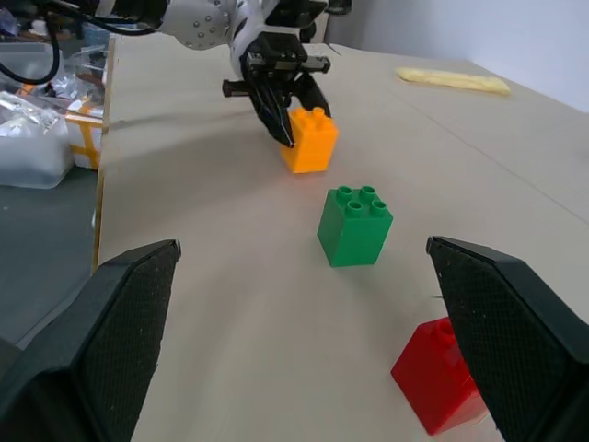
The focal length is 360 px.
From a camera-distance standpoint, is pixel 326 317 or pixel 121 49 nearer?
pixel 326 317

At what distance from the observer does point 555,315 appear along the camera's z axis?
6.3 centimetres

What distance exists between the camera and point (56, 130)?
1.140 m

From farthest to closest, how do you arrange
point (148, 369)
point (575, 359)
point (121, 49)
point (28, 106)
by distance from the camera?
point (28, 106), point (121, 49), point (148, 369), point (575, 359)

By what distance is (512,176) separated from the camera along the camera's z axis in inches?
14.61

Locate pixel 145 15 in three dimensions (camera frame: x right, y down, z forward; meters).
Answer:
(-0.119, -0.169, 0.298)

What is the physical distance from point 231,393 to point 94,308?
0.109 m

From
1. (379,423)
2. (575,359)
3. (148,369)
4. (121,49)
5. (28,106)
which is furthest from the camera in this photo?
(28,106)

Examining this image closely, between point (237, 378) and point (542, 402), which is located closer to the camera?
point (542, 402)

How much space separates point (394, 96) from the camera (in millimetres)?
533

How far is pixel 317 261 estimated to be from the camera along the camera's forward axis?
229 millimetres

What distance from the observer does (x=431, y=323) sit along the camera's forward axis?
0.507 ft

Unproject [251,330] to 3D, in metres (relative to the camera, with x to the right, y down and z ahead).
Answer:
(-0.019, 0.055, 0.181)

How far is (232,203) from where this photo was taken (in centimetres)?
26.2

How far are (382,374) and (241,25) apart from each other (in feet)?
0.972

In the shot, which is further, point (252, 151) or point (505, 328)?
point (252, 151)

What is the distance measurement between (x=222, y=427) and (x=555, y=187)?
388 millimetres

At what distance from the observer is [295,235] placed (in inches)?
9.68

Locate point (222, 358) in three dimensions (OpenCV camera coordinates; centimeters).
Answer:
(-3.1, 6.4, 16.6)

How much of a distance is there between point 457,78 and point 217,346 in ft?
2.132

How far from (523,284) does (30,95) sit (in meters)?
1.529

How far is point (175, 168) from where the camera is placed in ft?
0.953

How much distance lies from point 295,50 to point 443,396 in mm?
280
